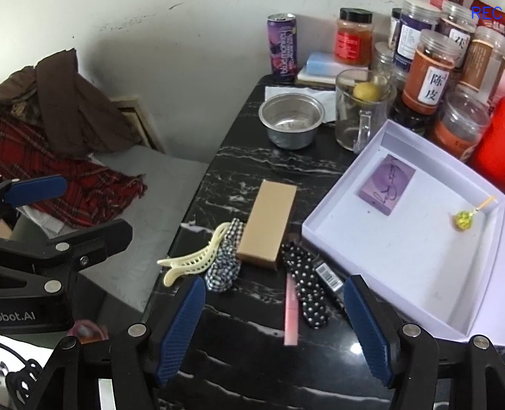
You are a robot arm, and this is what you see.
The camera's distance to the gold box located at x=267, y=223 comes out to 289 mm.
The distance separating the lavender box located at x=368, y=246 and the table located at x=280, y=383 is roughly 192 mm.
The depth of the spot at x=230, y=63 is 547 mm.
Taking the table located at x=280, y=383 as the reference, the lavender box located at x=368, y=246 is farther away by 63 mm.
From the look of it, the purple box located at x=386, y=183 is 312 mm from the camera.
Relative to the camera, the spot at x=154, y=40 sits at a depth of 535 mm.
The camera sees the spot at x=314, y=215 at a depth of 275 mm.
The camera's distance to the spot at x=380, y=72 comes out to 383 mm.
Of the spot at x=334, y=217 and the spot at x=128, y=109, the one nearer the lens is the spot at x=334, y=217.
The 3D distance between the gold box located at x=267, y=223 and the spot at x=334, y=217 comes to 90 mm.
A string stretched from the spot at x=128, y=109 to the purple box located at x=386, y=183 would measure 830 mm.
